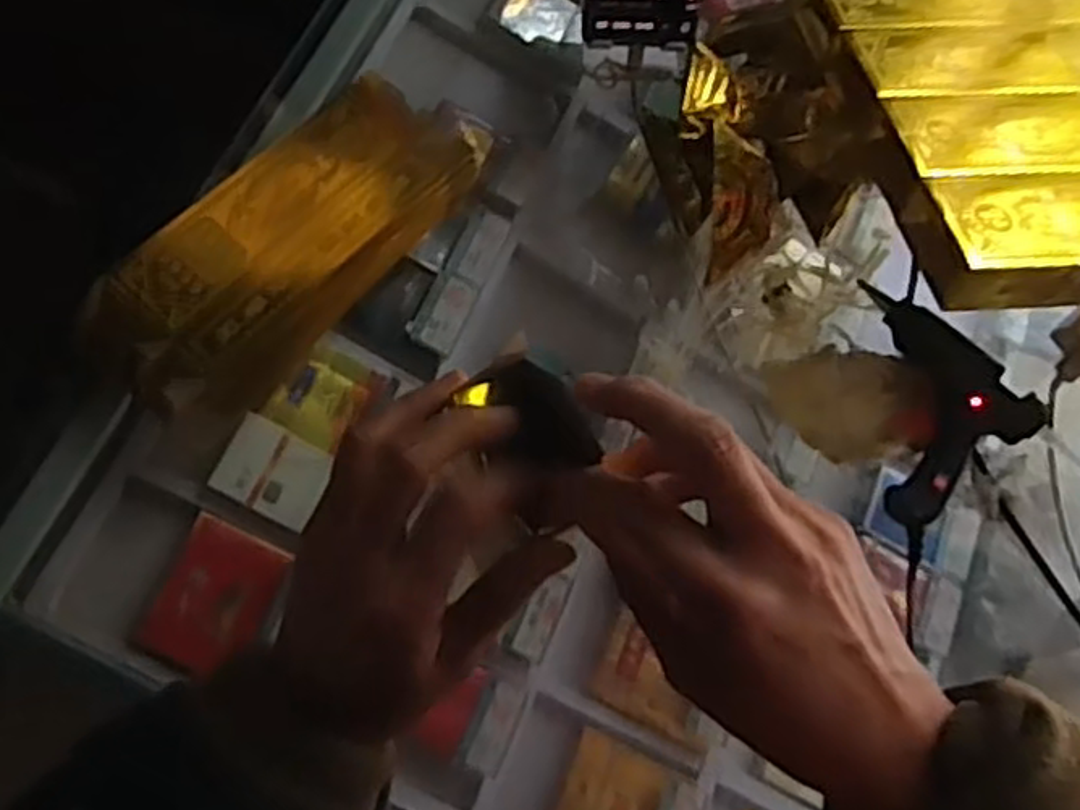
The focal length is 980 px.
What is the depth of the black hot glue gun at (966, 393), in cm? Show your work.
Edges: (908, 297), (908, 532)
Real span ≈ 13.7 cm
Span in pixels = 532 - 297 = 235 px
Distance = focal length · real span / span in pixels = 980 · 13.7 / 235 = 57.1 cm
